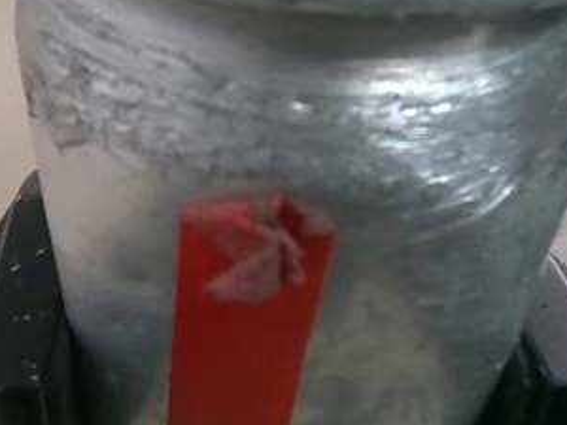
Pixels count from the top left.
> From where this photo was taken, how far away is the point at (123, 340)?
(1) 60 millimeters
(2) 39 millimeters
(1)
> Depth estimate for the point at (85, 371), please.
(1) 66 millimeters
(2) 18 millimeters
(3) 34 millimeters
(1)
> The point at (350, 135) is how far from the camera?
(1) 53 millimeters
(2) 30 millimeters
(3) 92 millimeters
(1)
> Please determine how far apart the point at (135, 186) and the point at (479, 393) are.
(1) 86 millimeters
(2) 35 millimeters
(3) 55 millimeters
(2)
> What's the straight distance from the point at (85, 371) over to the point at (537, 420)?
(1) 4 millimeters
(2) 8 millimeters
(3) 18 millimeters
(4) 38 millimeters
(4)
> Tell me the distance from the viewpoint to the point at (479, 393).
(1) 121 millimeters
(2) 68 millimeters
(2)
